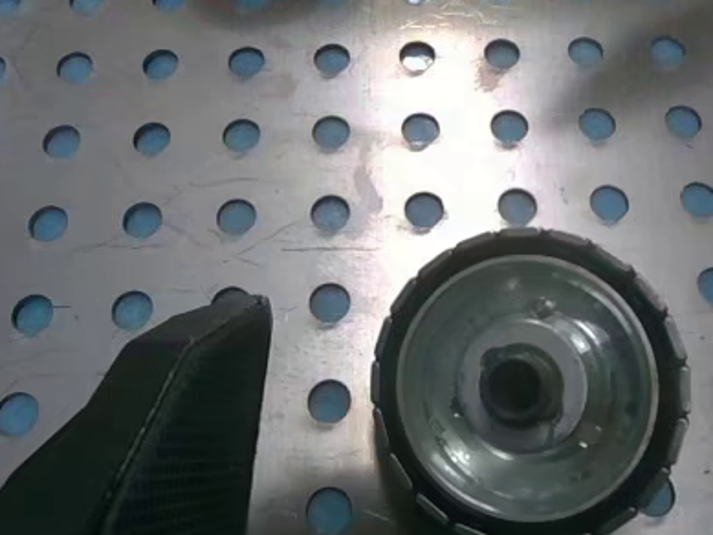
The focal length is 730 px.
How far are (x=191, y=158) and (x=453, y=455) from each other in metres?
0.070

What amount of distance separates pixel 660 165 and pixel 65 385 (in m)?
0.101

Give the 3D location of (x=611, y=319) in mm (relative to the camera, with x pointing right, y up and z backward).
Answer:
(32, -7, -89)

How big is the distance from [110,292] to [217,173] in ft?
0.085

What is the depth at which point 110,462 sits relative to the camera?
0.209ft

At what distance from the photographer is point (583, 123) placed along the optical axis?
0.122m

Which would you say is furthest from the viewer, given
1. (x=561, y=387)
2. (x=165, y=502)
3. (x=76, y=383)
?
(x=76, y=383)

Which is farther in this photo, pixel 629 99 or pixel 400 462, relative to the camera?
pixel 629 99

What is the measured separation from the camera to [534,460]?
8.7 centimetres

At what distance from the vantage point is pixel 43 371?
0.114 metres

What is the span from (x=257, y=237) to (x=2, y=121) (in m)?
0.052

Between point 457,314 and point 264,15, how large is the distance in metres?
0.076

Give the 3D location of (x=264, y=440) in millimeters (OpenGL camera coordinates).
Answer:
(-13, -25, -107)

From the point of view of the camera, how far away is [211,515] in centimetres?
7.7

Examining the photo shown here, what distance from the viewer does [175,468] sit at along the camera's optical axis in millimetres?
70

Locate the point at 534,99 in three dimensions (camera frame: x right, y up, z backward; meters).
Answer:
(0.032, 0.030, -0.125)

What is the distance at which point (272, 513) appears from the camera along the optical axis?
4.03 inches

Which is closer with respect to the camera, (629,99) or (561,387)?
(561,387)

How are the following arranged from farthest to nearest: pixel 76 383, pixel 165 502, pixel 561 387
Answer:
pixel 76 383 → pixel 561 387 → pixel 165 502

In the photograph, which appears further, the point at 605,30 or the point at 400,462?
the point at 605,30

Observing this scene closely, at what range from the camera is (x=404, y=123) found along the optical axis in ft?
0.413

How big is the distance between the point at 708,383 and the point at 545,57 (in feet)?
0.211

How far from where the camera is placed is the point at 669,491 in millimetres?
98
